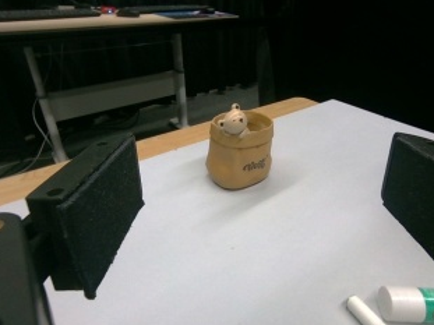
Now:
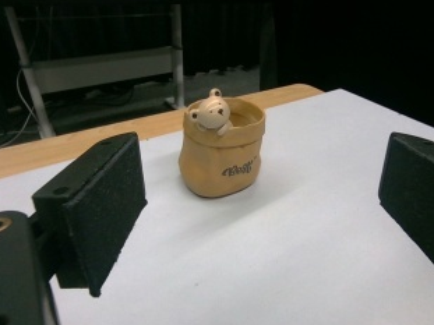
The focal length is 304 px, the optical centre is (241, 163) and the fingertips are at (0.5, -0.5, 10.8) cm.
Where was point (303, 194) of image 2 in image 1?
[307, 183]
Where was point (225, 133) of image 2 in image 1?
[244, 136]
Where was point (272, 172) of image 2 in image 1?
[280, 168]
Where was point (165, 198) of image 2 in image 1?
[197, 192]
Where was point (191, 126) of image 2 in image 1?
[218, 133]
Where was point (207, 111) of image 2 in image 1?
[230, 120]
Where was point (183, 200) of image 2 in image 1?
[211, 193]
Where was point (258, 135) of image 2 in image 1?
[269, 138]
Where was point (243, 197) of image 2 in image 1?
[259, 188]
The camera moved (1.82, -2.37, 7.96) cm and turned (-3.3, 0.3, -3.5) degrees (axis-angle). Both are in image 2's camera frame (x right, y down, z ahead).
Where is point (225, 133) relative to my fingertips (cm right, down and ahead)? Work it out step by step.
Same point in image 1: (244, 136)
Lens distortion: small
Without the rotation = (244, 136) rotated by (3.3, -0.3, 3.5) degrees = (245, 118)
Disparity in x = 245 - 225 = 20 px
Pixels from centre = 245 - 241 = 4 px
Depth = (focal length × move right - pixels from centre × move ahead) / disparity = (304 × 1.82 - 4 × 7.96) / 20 = (553.28 - 31.84) / 20 = 521.44 / 20 = 26.1 cm
Right of the camera = (x - centre x) × depth / focal length = (225 - 241) × 26.1 / 304 = -1.4 cm
Down from the camera = (y - centre y) × depth / focal length = (133 - 163) × 26.1 / 304 = -2.6 cm
From the fingertips = (right, down, depth) - fingertips = (-1.4, -2.6, 26.1) - (0.5, -0.5, 10.8) = (-1.9, -2.1, 15.3) cm
If I closed now, would that point be between the fingertips? no
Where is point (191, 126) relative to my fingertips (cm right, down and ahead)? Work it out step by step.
Same point in image 1: (218, 133)
Lens distortion: small
Without the rotation = (218, 133) rotated by (3.3, -0.3, 3.5) degrees = (219, 114)
Disparity in x = 219 - 191 = 28 px
Pixels from centre = 219 - 241 = -22 px
Depth = (focal length × move right - pixels from centre × move ahead) / disparity = (304 × 1.82 - (-22) × 7.96) / 28 = (553.28 - (-175.12)) / 28 = 728.4 / 28 = 26.0 cm
Right of the camera = (x - centre x) × depth / focal length = (191 - 241) × 26.0 / 304 = -4.3 cm
Down from the camera = (y - centre y) × depth / focal length = (126 - 163) × 26.0 / 304 = -3.2 cm
From the fingertips = (right, down, depth) - fingertips = (-4.3, -3.2, 26.0) - (0.5, -0.5, 10.8) = (-4.8, -2.7, 15.2) cm
If I closed now, would that point be between the fingertips? no
